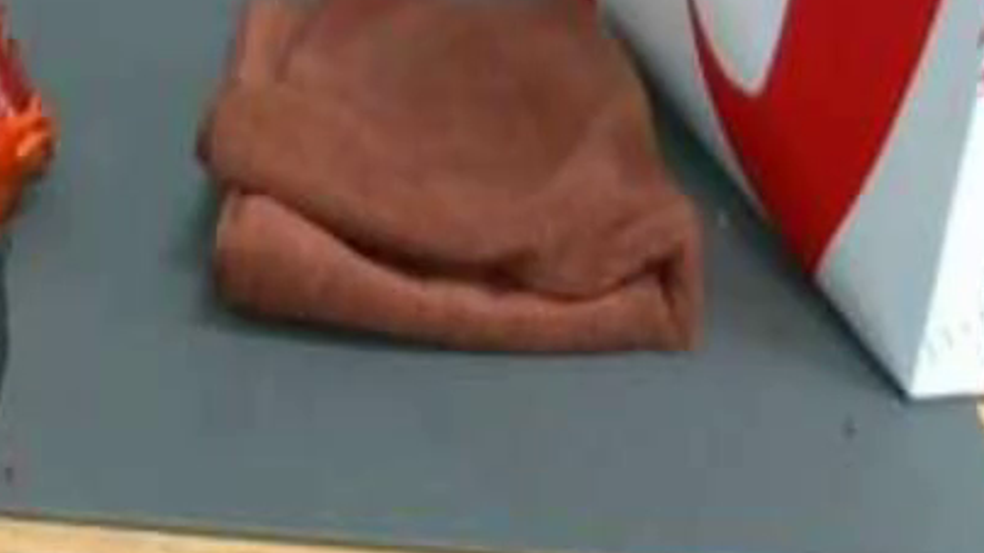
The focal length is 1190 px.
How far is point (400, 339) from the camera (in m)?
0.317
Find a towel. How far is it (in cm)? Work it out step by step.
Pixel: (437, 169)
Endpoints: (200, 136), (673, 185)
Span in the image = √((673 − 200)² + (185 − 136)²) = 476 px
Real span ≈ 13.7 cm
Depth = focal length × real span / span in the image = 1190 × 13.7 / 476 = 34.2 cm
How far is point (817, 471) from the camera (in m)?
0.286
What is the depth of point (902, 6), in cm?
30.4
